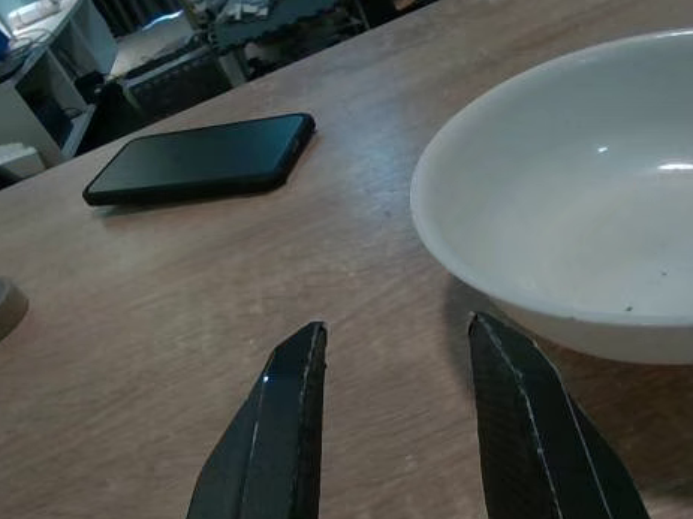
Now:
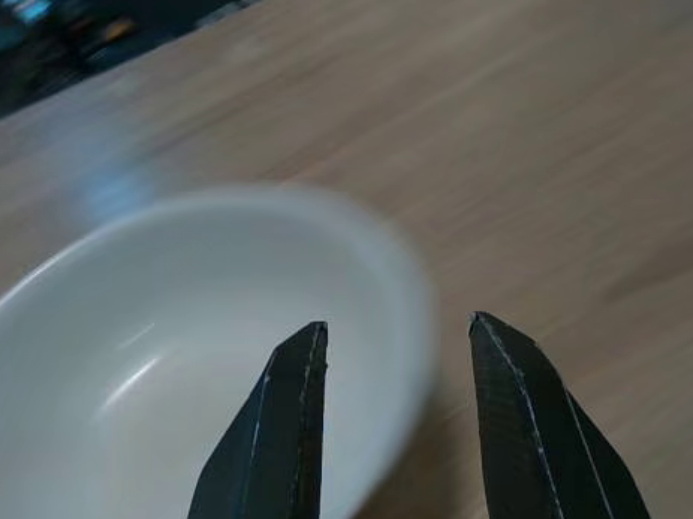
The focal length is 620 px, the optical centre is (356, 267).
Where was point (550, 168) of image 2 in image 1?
out of view
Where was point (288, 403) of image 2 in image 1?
on the gripper
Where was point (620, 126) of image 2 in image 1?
out of view
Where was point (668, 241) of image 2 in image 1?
out of view
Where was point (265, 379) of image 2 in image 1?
on the gripper
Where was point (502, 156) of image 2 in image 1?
out of view
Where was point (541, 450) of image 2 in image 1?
on the gripper
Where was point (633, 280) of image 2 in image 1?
out of view
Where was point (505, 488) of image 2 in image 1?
on the gripper
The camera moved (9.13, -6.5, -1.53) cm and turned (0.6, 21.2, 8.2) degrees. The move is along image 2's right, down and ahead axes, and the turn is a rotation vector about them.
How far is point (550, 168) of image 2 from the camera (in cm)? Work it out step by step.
Same point in image 1: out of view, so can't triangulate
Depth by eye ~ 30.1 cm
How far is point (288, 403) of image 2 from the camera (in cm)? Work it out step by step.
Same point in image 1: it moves with the camera, so can't triangulate
Depth by eye ~ 8.1 cm
